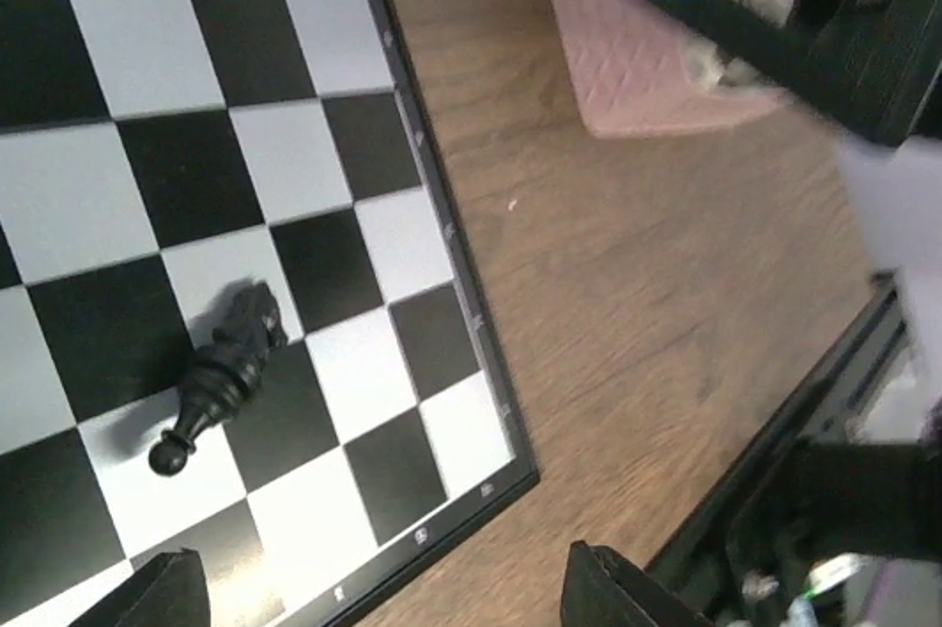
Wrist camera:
1. Is the board located at 94,117 left or right of the robot hand?
Hmm, left.
2. How far is it, along the gripper's heading, from the fingertips to the board located at 94,117? In inches, please.
About 4 inches along the axis.
3. Looking through the gripper camera, what's the vertical distance between the gripper's aim line and the board located at 94,117? In inches, please.
2 inches up in the wrist view.
